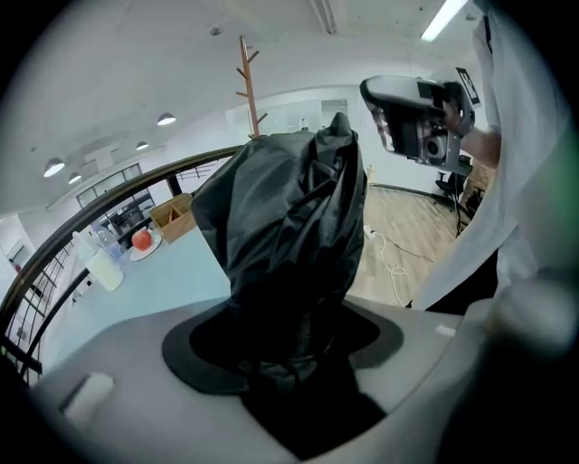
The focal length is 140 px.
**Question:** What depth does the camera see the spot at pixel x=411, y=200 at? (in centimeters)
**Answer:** approximately 208.5 cm

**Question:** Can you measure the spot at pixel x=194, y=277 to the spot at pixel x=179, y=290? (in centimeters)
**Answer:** approximately 5.0 cm

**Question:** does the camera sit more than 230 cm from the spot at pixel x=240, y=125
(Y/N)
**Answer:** Y

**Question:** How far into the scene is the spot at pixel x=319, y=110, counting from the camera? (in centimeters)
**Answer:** approximately 361.5 cm

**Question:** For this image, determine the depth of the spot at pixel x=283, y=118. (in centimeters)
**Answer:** approximately 405.3 cm

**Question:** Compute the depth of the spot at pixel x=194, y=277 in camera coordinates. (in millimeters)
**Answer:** approximately 307 mm

